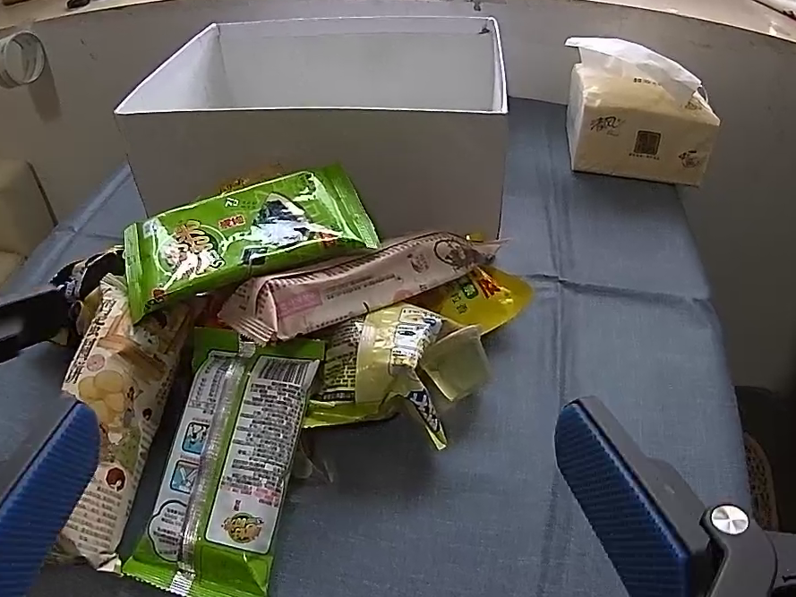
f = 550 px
How much is the distance from the long pink packet seen at (275, 307) to the tissue pack seen at (637, 125)? A rough figure will do. They're about 36 cm apart.
Longest side of the long pink packet — how long? A rough figure will do. 18 cm or so.
Ranking the long pink packet and the tissue pack by distance from the camera, which comes out farther? The tissue pack, I'd say.
Is the breadth of the long pink packet smaller than 8.1 cm? Answer yes or no. yes
